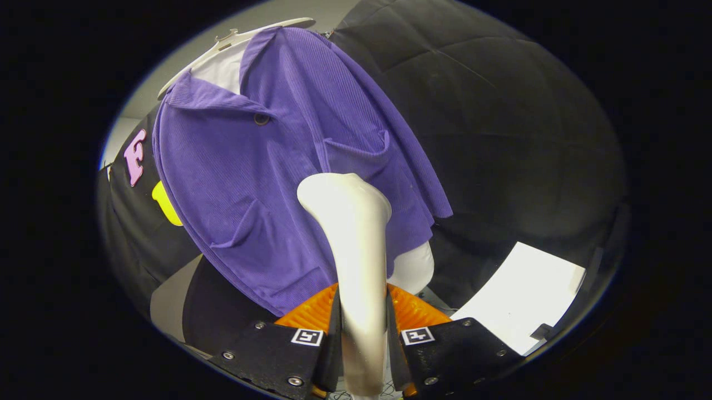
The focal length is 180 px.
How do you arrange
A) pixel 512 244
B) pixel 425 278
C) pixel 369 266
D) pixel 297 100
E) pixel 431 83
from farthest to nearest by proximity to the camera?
pixel 512 244 > pixel 431 83 > pixel 425 278 > pixel 297 100 > pixel 369 266

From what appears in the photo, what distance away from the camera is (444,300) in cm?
88.6

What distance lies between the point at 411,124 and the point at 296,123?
2.218 ft

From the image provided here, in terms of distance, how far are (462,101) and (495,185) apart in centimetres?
36.5

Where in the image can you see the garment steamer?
(350, 233)

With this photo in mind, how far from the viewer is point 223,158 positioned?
0.609 feet

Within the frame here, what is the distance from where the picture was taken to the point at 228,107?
0.482 ft

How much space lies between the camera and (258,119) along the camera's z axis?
0.589ft

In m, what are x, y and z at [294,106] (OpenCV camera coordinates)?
(-0.087, -0.149, 0.190)

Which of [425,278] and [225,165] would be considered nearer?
[225,165]

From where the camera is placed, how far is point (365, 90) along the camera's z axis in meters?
0.21

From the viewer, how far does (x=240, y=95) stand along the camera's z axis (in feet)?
0.51

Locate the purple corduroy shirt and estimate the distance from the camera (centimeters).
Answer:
[261, 166], 20.9 centimeters

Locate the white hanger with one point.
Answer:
(233, 41)

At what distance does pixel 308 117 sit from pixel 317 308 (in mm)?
229

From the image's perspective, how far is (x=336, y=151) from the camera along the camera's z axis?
0.21 meters

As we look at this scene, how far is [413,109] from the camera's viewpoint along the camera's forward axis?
657 mm

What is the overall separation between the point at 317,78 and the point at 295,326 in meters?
0.30

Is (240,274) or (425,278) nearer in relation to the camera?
(240,274)

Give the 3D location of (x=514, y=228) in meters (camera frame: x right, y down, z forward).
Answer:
(0.606, 0.096, 0.529)
